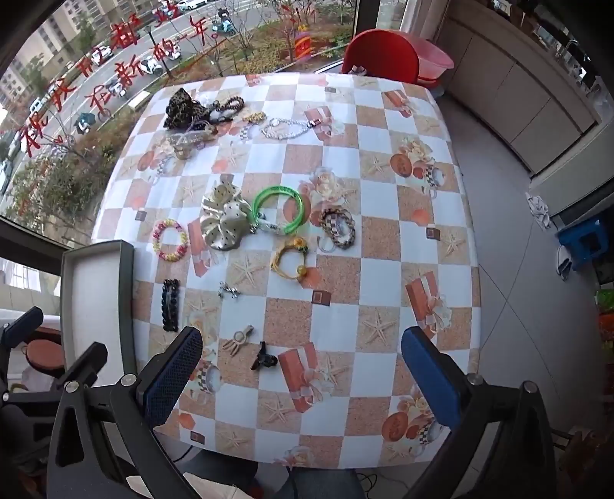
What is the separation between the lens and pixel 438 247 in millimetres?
326

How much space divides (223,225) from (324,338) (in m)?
0.21

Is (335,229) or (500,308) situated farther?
(500,308)

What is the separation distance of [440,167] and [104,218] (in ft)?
2.20

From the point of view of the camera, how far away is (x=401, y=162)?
0.37 meters

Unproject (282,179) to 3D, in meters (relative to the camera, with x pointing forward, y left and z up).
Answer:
(0.364, 0.029, 0.134)

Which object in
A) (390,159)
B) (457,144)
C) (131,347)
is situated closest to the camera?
(131,347)

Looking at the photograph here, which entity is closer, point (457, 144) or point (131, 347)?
point (131, 347)

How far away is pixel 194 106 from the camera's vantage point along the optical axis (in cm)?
38.8

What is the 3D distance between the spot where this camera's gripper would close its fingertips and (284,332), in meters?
0.19

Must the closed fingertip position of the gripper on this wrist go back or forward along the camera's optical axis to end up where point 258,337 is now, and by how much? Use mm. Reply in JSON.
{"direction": "forward", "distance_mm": 180}

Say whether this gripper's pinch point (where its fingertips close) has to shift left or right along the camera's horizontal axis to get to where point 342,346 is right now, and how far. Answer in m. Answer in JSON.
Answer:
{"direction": "right", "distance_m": 0.055}

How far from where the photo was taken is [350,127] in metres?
0.39

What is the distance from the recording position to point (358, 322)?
0.31 meters

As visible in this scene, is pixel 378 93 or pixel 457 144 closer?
pixel 378 93

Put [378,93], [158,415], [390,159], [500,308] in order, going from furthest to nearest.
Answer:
[500,308] → [378,93] → [390,159] → [158,415]

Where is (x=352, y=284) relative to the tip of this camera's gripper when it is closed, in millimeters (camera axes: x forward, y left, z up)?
(193, -70, 5)

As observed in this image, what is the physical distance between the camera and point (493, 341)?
2.567 feet

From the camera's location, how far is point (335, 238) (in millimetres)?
333

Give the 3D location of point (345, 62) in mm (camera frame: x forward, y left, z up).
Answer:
(721, -188, 844)

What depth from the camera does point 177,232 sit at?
1.142 ft

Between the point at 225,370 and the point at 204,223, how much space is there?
0.21 metres

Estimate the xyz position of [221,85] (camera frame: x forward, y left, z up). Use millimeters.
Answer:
(439, 198, 440)

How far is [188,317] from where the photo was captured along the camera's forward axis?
31.7cm

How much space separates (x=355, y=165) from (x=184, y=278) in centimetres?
33.2

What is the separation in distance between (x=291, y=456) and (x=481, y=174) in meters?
1.50

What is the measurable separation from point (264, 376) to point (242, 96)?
1.792ft
